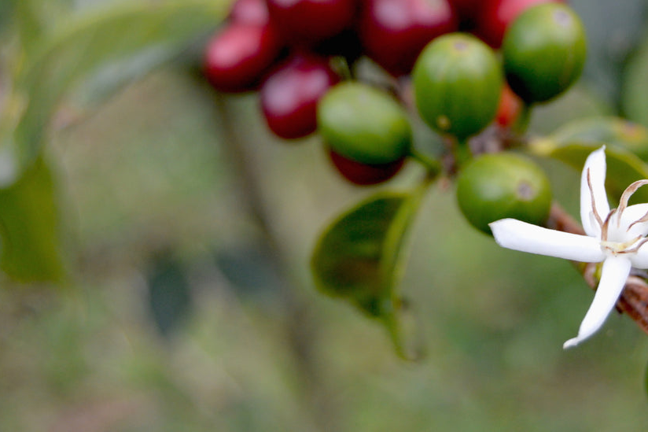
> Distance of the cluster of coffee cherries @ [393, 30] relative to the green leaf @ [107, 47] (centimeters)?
5.6
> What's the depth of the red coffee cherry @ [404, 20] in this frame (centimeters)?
15.2
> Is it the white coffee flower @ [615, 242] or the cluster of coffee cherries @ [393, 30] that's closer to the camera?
white coffee flower
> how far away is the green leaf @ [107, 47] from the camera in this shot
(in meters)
0.173
